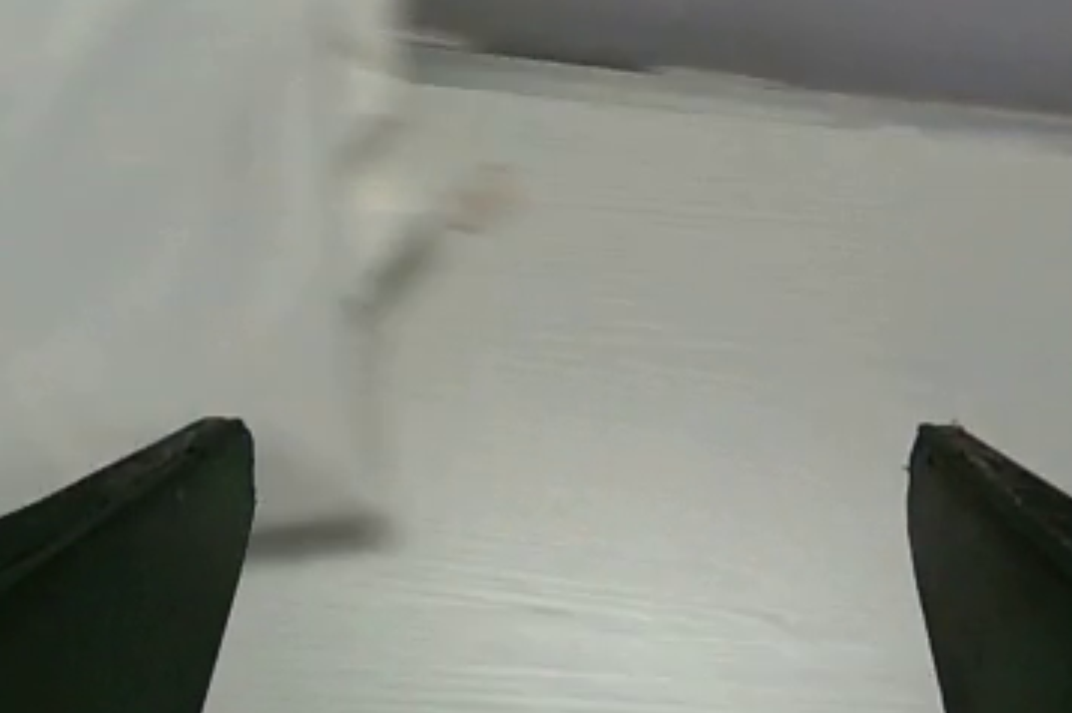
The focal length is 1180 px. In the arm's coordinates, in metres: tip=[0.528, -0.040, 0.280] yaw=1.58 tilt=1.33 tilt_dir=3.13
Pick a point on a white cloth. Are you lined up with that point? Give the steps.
White cloth: pixel (22, 214)
Going straight down, the gripper lands at: (531, 709)
Offset right in the image ≈ -0.186 m
Offset up in the image ≈ 0.158 m
Image right, in the arm's axes = (cos(yaw), sin(yaw)) = (cos(1.58), sin(1.58)) = (-0.009, 1.000)
Image up, in the arm's axes = (-sin(yaw), cos(yaw)) = (-1.000, -0.009)
Move = offset right · image right + offset up · image up = -0.186 · (-0.009, 1.000) + 0.158 · (-1.000, -0.009) = (-0.156, -0.187) m
New position = tip + move = (0.528, -0.040) + (-0.156, -0.187) = (0.372, -0.227) m
Length of the move = √((-0.156)² + (-0.187)²) = 0.244 m
Lined up (within 0.02 m)? 0.244 ≥ 0.02, so no
